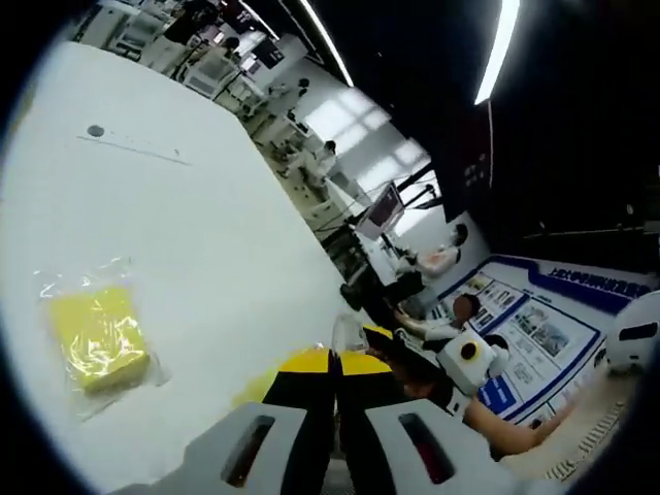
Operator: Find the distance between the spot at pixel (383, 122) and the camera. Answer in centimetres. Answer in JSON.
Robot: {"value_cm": 448.4}
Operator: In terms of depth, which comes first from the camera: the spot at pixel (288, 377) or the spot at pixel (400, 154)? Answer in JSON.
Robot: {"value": "spot at pixel (288, 377)"}
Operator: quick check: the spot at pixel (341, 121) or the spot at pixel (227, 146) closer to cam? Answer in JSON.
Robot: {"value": "spot at pixel (227, 146)"}
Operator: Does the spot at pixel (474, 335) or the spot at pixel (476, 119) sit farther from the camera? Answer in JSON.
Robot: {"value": "spot at pixel (476, 119)"}
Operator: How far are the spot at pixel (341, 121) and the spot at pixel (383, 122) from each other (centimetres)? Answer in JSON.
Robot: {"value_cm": 99.4}
